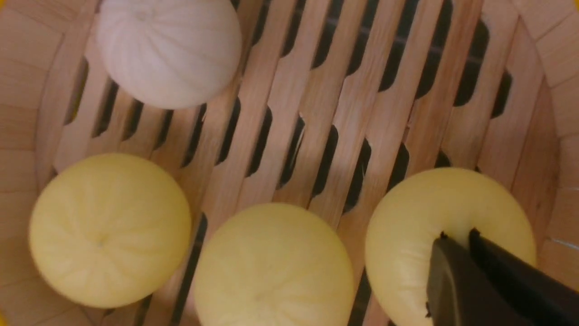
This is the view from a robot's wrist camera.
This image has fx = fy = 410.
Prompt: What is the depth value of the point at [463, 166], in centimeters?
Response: 16.0

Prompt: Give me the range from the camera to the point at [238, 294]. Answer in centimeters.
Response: 13.1

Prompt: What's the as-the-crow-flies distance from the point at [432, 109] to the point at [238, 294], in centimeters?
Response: 10.0

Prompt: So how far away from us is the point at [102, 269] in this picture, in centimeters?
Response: 14.1

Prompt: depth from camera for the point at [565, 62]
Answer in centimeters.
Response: 14.7

